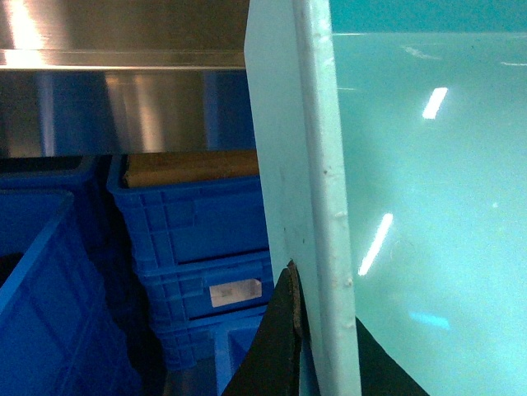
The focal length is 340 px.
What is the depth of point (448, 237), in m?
0.165
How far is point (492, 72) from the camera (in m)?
0.179
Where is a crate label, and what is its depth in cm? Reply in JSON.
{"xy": [235, 292], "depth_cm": 60.6}
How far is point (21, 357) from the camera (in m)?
0.327
